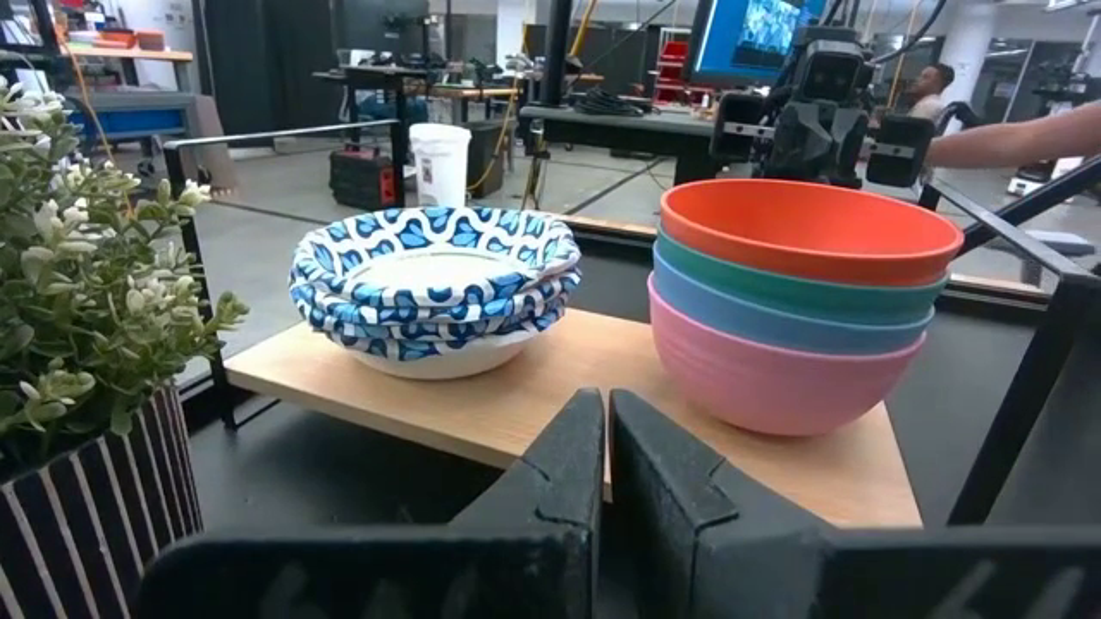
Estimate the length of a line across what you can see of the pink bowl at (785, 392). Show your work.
True span ~ 11.7 cm
Edges: (655, 344), (886, 392)
Span in the image = sqrt((886 - 655)**2 + (392 - 344)**2) = 236 px
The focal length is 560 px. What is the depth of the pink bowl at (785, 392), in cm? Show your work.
Depth = focal length * true span / span in the image = 560 * 11.7 / 236 = 27.8 cm
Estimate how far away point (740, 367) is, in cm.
26.8
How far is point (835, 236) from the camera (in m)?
0.350
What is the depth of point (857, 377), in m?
0.263
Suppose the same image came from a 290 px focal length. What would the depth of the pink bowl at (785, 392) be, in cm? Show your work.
Depth = focal length * true span / span in the image = 290 * 11.7 / 236 = 14.4 cm
